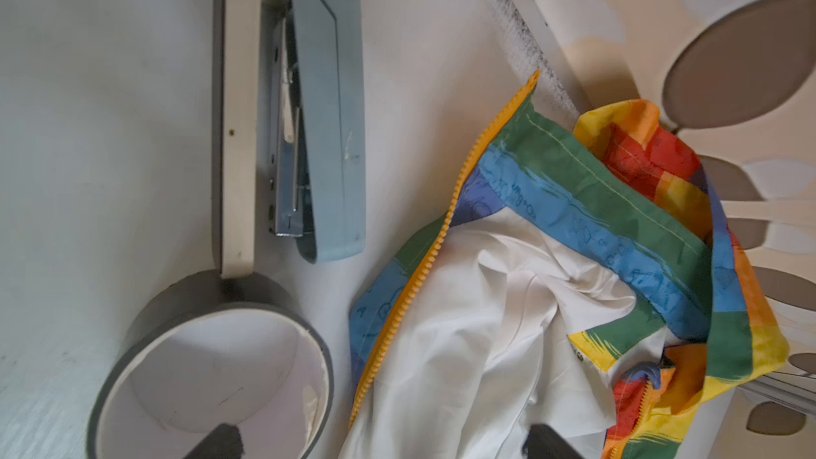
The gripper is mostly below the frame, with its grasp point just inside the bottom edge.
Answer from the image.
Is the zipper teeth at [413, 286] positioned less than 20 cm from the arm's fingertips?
Yes
